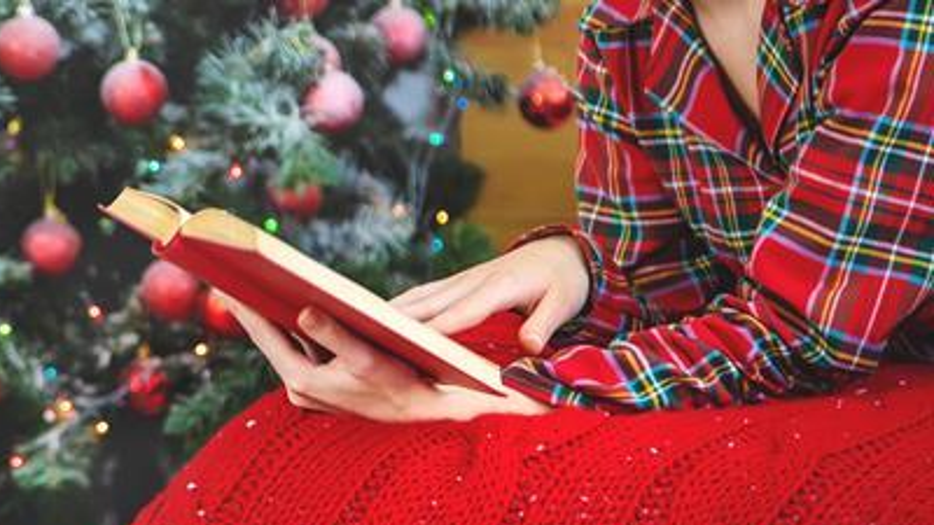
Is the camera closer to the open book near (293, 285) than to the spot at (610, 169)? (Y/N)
Y
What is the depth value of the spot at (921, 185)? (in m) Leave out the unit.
1.489
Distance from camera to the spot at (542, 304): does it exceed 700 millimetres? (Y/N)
Y
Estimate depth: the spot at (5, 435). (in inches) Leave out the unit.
103.8
